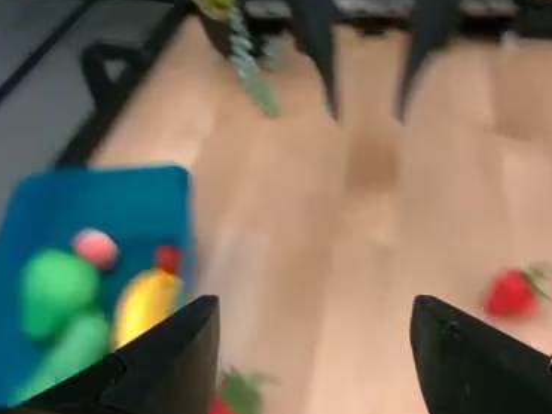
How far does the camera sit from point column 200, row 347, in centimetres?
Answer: 8.4 centimetres
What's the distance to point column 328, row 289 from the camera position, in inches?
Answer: 14.0 inches
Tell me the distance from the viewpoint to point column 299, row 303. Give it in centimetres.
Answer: 34.7 centimetres
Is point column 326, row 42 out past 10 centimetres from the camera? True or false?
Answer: True
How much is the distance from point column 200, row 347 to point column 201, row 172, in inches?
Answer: 14.6 inches
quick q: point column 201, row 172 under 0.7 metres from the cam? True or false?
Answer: True
